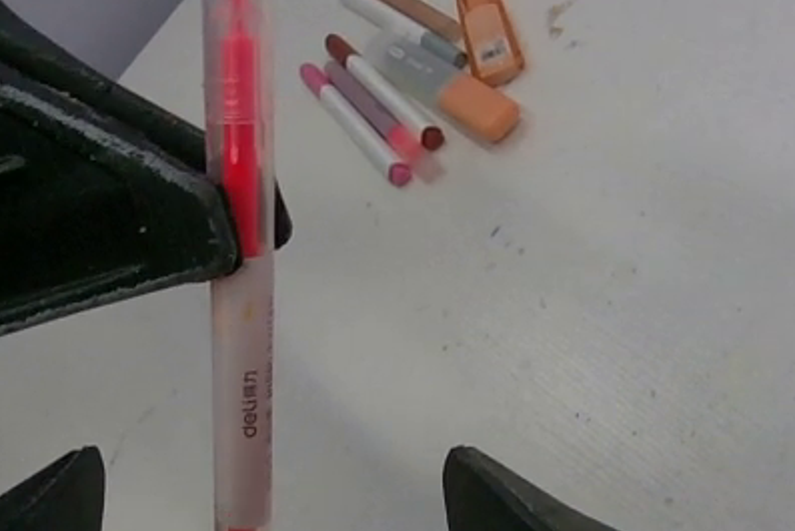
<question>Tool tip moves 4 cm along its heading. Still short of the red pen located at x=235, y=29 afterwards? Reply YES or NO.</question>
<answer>NO</answer>
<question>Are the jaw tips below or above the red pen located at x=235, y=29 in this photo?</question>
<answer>Below</answer>
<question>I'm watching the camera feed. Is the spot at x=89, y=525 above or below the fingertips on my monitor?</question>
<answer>Below</answer>
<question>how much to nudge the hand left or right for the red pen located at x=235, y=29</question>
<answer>Left: 0.4 cm</answer>
